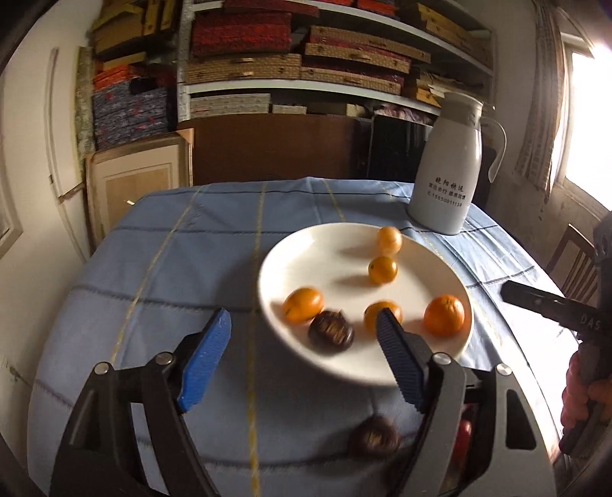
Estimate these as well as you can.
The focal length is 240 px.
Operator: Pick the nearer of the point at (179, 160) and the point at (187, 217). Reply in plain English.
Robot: Closer: the point at (187, 217)
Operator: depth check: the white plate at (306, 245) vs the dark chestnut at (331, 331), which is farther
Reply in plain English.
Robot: The more distant is the white plate.
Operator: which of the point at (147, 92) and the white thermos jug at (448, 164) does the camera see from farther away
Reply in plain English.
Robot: Probably the point at (147, 92).
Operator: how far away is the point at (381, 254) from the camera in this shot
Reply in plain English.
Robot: Looks like 0.335 m.
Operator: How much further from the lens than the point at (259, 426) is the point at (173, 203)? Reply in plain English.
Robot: Around 0.303 m deeper.
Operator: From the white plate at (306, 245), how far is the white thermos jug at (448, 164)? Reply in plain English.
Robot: I'd say 0.319 m.
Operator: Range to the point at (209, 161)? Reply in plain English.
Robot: 1.007 m.
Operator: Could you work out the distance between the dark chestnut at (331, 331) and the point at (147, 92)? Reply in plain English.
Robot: About 1.359 m.
